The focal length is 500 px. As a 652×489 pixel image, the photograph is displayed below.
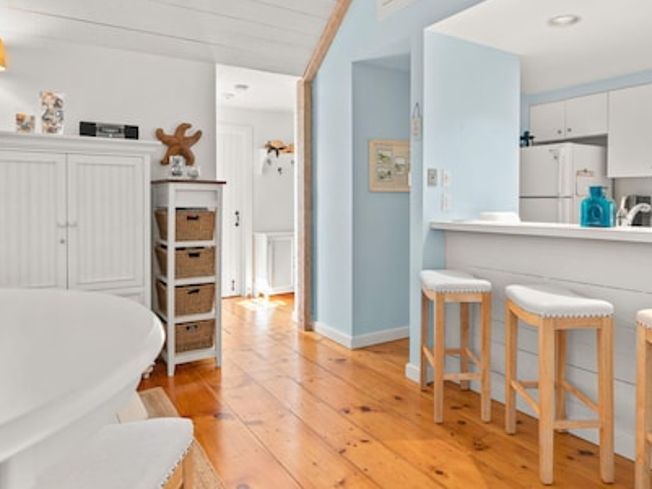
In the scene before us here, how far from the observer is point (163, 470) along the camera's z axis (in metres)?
0.96

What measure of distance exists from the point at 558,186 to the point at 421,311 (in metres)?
2.23

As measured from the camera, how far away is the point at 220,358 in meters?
3.40

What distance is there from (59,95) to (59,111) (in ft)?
0.44

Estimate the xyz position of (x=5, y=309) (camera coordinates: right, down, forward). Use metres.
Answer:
(-0.56, 0.11, 0.92)

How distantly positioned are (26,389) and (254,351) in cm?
329

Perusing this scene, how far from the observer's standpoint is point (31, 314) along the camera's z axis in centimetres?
87

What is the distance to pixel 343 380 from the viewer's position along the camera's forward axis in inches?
121

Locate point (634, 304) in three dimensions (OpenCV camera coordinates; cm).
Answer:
(129, 25, 202)

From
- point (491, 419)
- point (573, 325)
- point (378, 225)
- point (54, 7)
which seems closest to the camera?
point (573, 325)

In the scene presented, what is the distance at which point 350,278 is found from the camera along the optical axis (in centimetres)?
377

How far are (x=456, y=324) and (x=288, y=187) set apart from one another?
354 cm

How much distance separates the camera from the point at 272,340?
4.04 m

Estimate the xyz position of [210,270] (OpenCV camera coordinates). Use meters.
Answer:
(-0.76, 0.17, 3.39)

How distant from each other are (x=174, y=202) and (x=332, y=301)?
1.47 m

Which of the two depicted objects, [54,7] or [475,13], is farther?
[54,7]

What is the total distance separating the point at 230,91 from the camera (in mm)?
4886

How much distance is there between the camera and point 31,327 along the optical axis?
2.56 feet

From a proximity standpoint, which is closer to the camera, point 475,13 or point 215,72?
point 475,13

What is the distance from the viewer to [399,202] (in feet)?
13.0

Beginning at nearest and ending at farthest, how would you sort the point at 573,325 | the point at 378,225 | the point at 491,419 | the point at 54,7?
the point at 573,325
the point at 491,419
the point at 54,7
the point at 378,225

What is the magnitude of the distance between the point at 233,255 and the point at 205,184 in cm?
262
